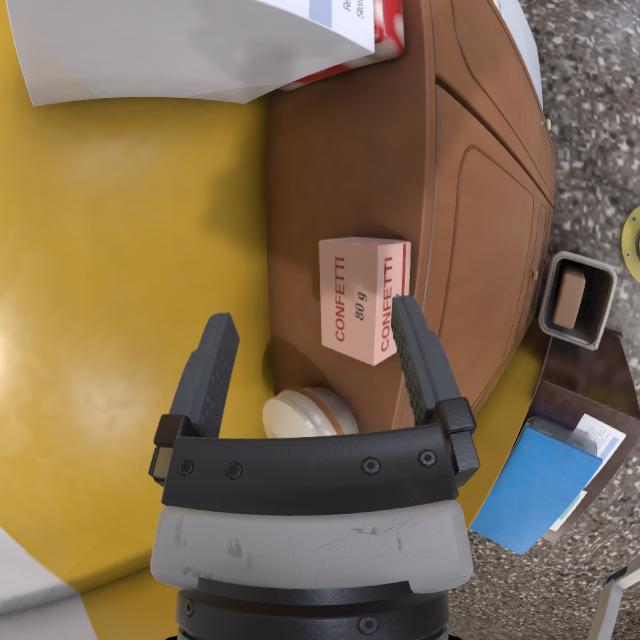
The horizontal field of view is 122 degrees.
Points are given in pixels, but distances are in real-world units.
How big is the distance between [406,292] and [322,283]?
0.052 meters

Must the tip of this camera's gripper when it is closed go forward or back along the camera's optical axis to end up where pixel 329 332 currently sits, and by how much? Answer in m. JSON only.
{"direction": "forward", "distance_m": 0.063}

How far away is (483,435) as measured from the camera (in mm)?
546

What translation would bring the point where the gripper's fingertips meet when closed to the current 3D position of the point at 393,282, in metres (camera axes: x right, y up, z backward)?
(0.045, 0.021, -0.036)

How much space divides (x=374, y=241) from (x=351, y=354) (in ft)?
0.228

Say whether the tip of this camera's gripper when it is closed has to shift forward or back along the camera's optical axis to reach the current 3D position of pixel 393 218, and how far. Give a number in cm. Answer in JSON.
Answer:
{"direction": "forward", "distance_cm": 4.5}

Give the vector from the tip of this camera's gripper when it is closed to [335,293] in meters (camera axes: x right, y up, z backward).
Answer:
(0.013, 0.015, -0.050)

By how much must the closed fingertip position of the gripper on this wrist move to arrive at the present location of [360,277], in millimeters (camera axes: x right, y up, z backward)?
(26, 23, -33)

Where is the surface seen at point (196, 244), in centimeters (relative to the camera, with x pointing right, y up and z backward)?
(-10.4, 6.4, -23.5)

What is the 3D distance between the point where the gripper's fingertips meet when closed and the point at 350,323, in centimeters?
5.2

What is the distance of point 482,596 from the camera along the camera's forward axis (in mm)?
1678

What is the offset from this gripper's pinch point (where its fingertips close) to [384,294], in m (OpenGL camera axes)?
(0.039, 0.013, -0.032)

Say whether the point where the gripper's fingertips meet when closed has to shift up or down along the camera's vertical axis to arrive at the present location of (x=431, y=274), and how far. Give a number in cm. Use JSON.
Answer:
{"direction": "up", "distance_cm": 3.0}

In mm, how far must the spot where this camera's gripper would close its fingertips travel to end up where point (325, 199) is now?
121

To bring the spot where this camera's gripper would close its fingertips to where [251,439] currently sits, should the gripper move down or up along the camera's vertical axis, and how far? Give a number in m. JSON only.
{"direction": "down", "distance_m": 0.030}

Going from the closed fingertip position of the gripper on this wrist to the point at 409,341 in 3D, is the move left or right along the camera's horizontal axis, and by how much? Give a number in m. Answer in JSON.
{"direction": "right", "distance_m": 0.035}

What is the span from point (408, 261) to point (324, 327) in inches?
2.68

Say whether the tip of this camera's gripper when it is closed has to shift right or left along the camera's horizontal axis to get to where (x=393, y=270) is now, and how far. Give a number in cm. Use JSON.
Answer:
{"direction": "right", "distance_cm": 4.5}

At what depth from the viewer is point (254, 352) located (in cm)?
31.5

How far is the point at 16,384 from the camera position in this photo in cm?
14.6
